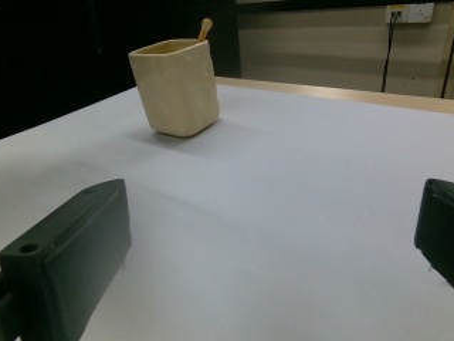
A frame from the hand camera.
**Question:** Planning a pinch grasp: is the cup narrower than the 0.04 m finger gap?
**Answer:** no

